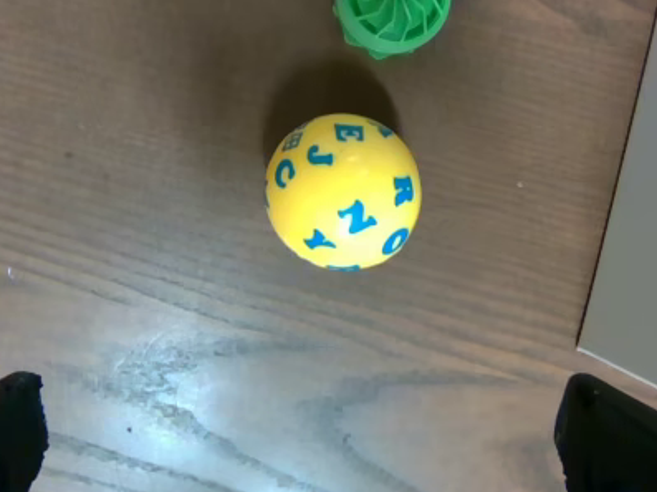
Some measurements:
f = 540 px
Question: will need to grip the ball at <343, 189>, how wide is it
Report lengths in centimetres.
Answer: 6.2

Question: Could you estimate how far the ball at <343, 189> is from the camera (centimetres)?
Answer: 20.0

